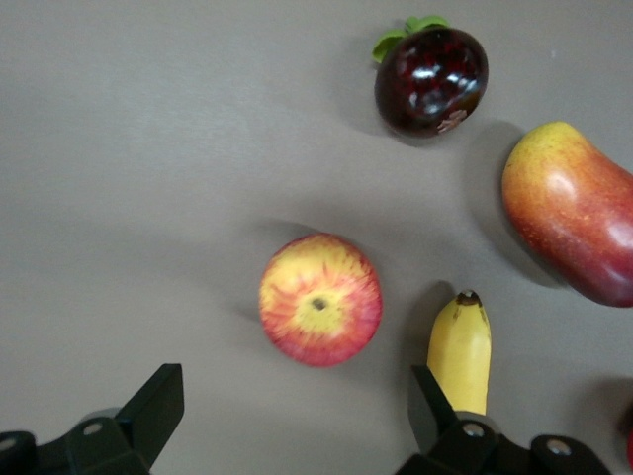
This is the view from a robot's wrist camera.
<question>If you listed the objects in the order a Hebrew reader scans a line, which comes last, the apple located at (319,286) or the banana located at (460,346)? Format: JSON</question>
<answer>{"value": "the apple"}</answer>
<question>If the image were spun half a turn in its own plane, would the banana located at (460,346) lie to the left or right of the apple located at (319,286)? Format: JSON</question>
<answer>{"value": "left"}</answer>
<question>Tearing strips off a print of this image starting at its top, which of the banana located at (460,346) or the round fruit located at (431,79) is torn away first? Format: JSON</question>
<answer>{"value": "the round fruit"}</answer>
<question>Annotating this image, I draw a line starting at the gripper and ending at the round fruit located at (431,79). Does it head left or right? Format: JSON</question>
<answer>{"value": "right"}</answer>
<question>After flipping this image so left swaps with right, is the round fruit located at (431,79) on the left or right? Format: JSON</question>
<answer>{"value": "left"}</answer>
